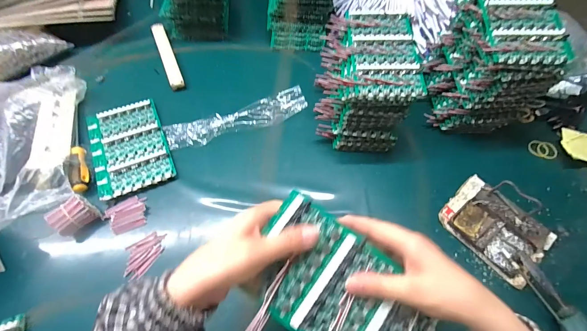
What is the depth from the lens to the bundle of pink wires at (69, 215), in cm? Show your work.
Edge pixels: (52, 228), (90, 203)
Actual size parallel to the image plane ≈ 6.9 cm
Size in pixels = √((90 − 52)² + (228 − 203)²) = 45 px
Focal length ≈ 290 px
Distance from the camera = focal length × actual size ÷ size in pixels = 290 × 6.9 ÷ 45 = 44.5 cm
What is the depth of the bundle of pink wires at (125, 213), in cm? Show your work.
Edge pixels: (104, 217), (145, 199)
Actual size parallel to the image plane ≈ 7.2 cm
Size in pixels = √((145 − 104)² + (217 − 199)²) = 45 px
Distance from the camera = focal length × actual size ÷ size in pixels = 290 × 7.2 ÷ 45 = 46.4 cm
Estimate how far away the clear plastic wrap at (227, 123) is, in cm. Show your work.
Edge pixels: (167, 141), (305, 99)
Actual size parallel to the image plane ≈ 27.8 cm
Size in pixels = √((305 − 167)² + (141 − 99)²) = 144 px
Distance from the camera = focal length × actual size ÷ size in pixels = 290 × 27.8 ÷ 144 = 56.0 cm
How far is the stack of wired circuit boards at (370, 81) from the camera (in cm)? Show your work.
Edge pixels: (372, 11), (372, 152)
Actual size parallel to the image plane ≈ 25.3 cm
Size in pixels = 152 − 11 = 141 px
Distance from the camera = focal length × actual size ÷ size in pixels = 290 × 25.3 ÷ 141 = 52.0 cm
